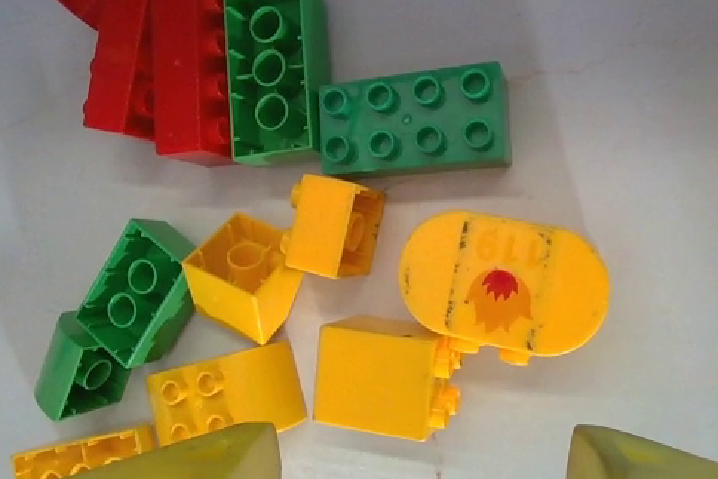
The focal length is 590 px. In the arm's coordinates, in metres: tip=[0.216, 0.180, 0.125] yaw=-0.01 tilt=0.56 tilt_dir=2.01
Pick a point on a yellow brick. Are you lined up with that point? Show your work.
Yellow brick: at (384, 370)
Spot straight below the gripper: (498, 366)
Error right in the image ≈ -0.035 m
Error up in the image ≈ -0.002 m
Image right, in the arm's axes = (cos(yaw), sin(yaw)) = (cos(-0.01), sin(-0.01)) = (1.000, -0.010)
Image up, in the arm's axes = (-sin(yaw), cos(yaw)) = (0.010, 1.000)
Move = error right · image right + error up · image up = -0.035 · (1.000, -0.010) + (-0.002) · (0.010, 1.000) = (-0.035, -0.002) m
Goal = tip + move = (0.216, 0.180) + (-0.035, -0.002) = (0.181, 0.178) m
Length of the move = √((-0.035)² + (-0.002)²) = 0.035 m
Lined up (within 0.02 m)? 0.035 ≥ 0.02, so no
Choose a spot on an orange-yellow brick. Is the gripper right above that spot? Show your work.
Orange-yellow brick: at (249, 386)
Spot straight below the gripper: (498, 366)
Error right in the image ≈ -0.092 m
Error up in the image ≈ -0.014 m
Image right, in the arm's axes = (cos(yaw), sin(yaw)) = (cos(-0.01), sin(-0.01)) = (1.000, -0.010)
Image up, in the arm's axes = (-sin(yaw), cos(yaw)) = (0.010, 1.000)
Move = error right · image right + error up · image up = -0.092 · (1.000, -0.010) + (-0.014) · (0.010, 1.000) = (-0.092, -0.013) m
Goal = tip + move = (0.216, 0.180) + (-0.092, -0.013) = (0.124, 0.167) m
Length of the move = √((-0.092)² + (-0.013)²) = 0.093 m
Lined up (within 0.02 m)? 0.093 ≥ 0.02, so no
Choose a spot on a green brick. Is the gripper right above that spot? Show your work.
Green brick: at (276, 22)
Spot straight below the gripper: (498, 366)
Error right in the image ≈ -0.083 m
Error up in the image ≈ 0.118 m
Image right, in the arm's axes = (cos(yaw), sin(yaw)) = (cos(-0.01), sin(-0.01)) = (1.000, -0.010)
Image up, in the arm's axes = (-sin(yaw), cos(yaw)) = (0.010, 1.000)
Move = error right · image right + error up · image up = -0.083 · (1.000, -0.010) + 0.118 · (0.010, 1.000) = (-0.082, 0.119) m
Goal = tip + move = (0.216, 0.180) + (-0.082, 0.119) = (0.134, 0.299) m
Length of the move = √((-0.082)² + 0.119²) = 0.145 m
Lined up (within 0.02 m)? 0.145 ≥ 0.02, so no
